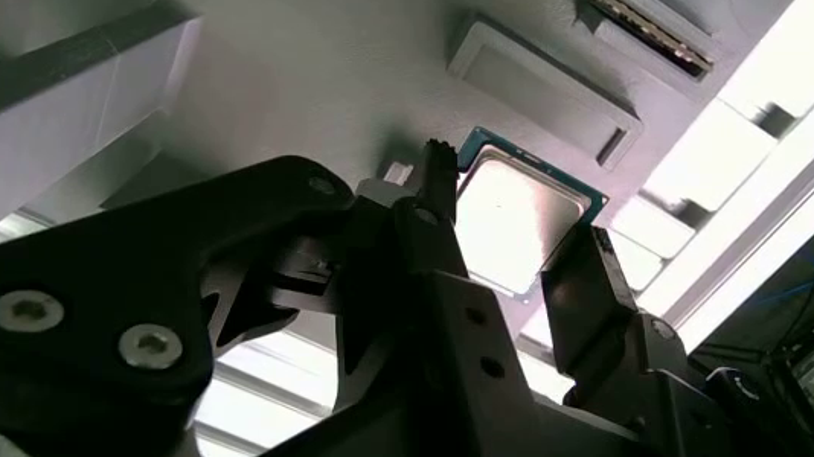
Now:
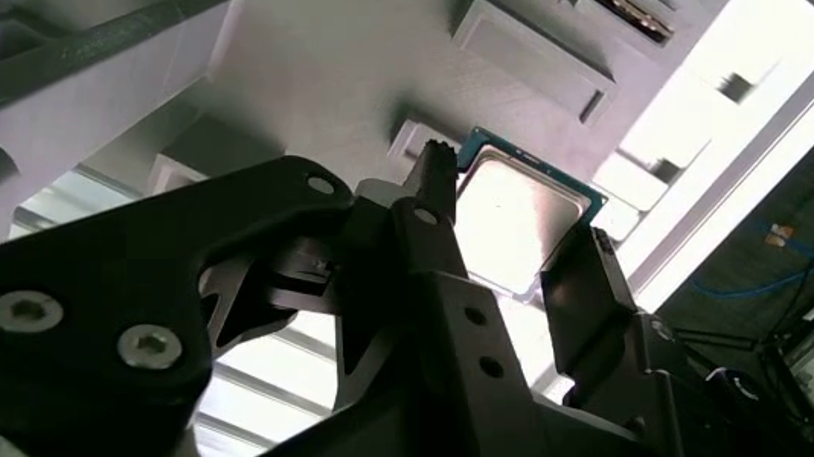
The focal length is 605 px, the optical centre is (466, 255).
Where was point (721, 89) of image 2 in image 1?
[757, 121]
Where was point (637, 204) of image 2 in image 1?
[660, 252]
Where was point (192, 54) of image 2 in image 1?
[137, 89]
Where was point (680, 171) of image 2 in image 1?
[708, 214]
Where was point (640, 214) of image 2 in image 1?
[663, 261]
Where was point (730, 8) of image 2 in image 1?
[774, 31]
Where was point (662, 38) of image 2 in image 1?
[699, 71]
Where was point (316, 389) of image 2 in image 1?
hidden
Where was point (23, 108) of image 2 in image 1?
out of view
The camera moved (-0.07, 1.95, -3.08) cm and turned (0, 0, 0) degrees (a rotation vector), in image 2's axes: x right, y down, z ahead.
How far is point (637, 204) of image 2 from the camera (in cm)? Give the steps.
In image 1: (660, 252)
Lens distortion: small
Without the rotation = (660, 252) rotated by (0, 0, 0) degrees = (660, 252)
Parallax in y = 252 - 204 = 48 px
Pixels from centre = 252 - 255 = -3 px
Depth = (focal length * move down - pixels from centre * move ahead) / parallax = (605 * 1.95 - (-3) * (-3.08)) / 48 = (1179.75 - 9.24) / 48 = 1170.51 / 48 = 24.4 cm
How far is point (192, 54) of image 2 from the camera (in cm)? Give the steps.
In image 1: (137, 89)
Lens distortion: small
Without the rotation = (137, 89) rotated by (0, 0, 0) degrees = (137, 89)
Parallax in x = 137 - 192 = -55 px
Pixels from centre = 137 - 466 = -329 px
Depth = (focal length * move right - pixels from centre * move ahead) / parallax = (605 * (-0.07) - (-329) * (-3.08)) / (-55) = (-42.35 - 1013.32) / (-55) = -1055.67 / (-55) = 19.2 cm
